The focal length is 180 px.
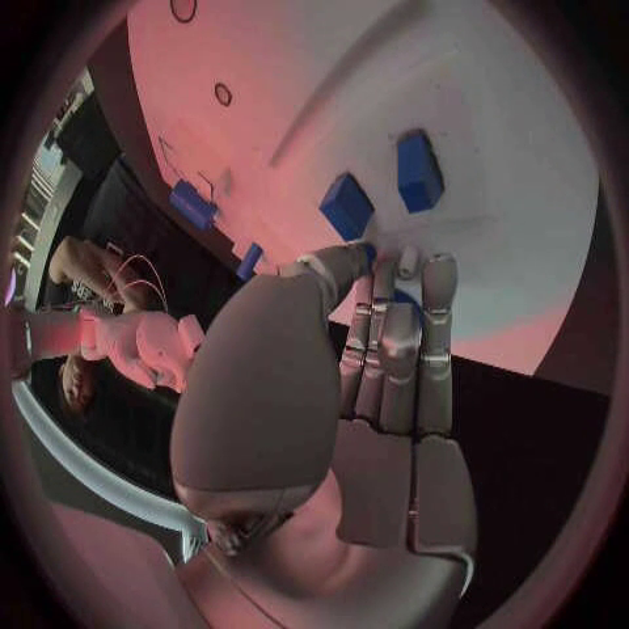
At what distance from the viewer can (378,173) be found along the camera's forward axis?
0.06 meters

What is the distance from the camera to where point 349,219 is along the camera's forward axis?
7.3 cm

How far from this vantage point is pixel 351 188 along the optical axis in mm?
72

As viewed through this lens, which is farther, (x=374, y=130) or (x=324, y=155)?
(x=324, y=155)

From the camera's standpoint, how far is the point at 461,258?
0.07 m

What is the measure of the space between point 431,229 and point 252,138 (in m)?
0.10

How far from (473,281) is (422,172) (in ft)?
0.24

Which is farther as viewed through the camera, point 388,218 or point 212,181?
point 212,181

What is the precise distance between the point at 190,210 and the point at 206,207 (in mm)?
20

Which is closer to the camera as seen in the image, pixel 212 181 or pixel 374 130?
pixel 374 130

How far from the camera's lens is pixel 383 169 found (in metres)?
0.06

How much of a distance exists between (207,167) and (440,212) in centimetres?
16.2

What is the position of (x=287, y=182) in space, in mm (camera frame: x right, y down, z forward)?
(-19, -67, 101)

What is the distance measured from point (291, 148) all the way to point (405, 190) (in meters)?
0.07

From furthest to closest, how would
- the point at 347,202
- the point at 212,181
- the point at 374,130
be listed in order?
the point at 212,181
the point at 347,202
the point at 374,130

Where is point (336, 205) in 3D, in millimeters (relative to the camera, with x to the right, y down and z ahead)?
(8, -37, 70)

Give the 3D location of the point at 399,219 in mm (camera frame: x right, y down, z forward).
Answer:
(41, -37, 78)

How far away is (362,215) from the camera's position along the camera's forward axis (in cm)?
7.7

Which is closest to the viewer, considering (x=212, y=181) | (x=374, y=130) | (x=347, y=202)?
(x=374, y=130)

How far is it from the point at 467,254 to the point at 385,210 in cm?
4.7

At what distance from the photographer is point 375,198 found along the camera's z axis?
7.5cm

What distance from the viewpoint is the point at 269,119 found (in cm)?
6.5

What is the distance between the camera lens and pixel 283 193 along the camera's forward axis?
11.2 cm
